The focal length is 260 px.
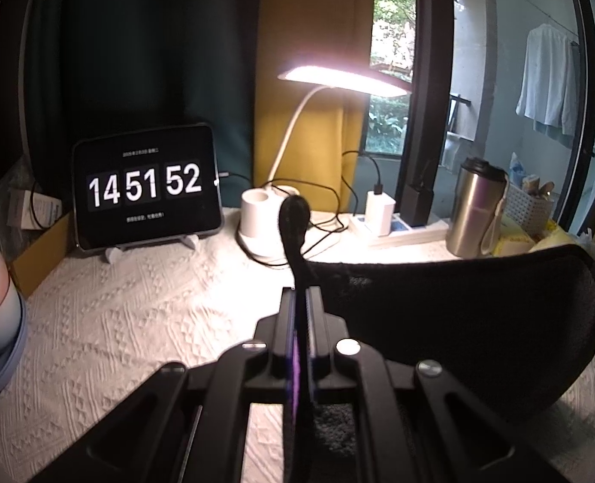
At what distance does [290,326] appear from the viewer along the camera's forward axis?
0.090 m

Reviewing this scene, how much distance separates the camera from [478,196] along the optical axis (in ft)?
1.105

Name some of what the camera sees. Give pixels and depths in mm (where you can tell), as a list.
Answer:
- towel (463, 322)
- tablet clock (148, 193): 356 mm
- white tablecloth (128, 318): 250 mm
- lit desk lamp (270, 219)

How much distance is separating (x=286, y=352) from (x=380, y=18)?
2496 millimetres

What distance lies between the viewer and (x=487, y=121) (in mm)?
1649

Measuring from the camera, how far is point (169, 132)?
0.362 meters

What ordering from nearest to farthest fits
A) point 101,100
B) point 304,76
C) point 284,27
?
point 304,76 < point 284,27 < point 101,100

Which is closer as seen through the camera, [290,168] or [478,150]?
[290,168]

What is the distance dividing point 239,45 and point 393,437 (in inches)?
17.30

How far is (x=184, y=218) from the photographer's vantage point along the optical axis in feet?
1.252

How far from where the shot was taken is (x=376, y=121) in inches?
81.14

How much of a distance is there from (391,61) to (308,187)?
2192 millimetres

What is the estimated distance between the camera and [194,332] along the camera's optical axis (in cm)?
25.3

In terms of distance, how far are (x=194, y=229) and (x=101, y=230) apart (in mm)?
156

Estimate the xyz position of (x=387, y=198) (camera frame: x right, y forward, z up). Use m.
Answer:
(0.139, 0.385, 0.066)

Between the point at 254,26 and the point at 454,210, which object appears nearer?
the point at 254,26

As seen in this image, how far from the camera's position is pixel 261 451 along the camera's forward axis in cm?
15.6

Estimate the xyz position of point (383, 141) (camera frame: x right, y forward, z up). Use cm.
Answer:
(76.2, 212.6, 88.4)
